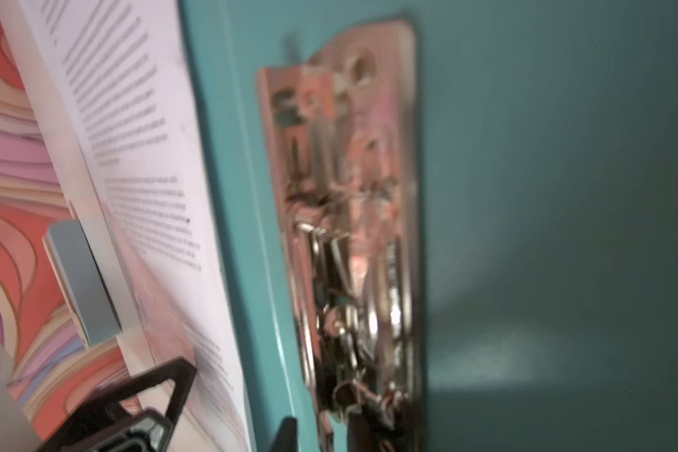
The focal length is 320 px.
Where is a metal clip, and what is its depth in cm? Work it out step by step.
Position in the image: (344, 286)
Edge pixels: (335, 37), (343, 421)
Apparent span = √((343 − 335)² + (421 − 37)²) = 384 px
Actual span ≈ 8.6 cm
Depth = focal length × actual span ÷ apparent span = 320 × 8.6 ÷ 384 = 7.2 cm
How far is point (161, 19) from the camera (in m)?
0.104
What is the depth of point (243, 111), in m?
0.087
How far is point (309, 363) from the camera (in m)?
0.090
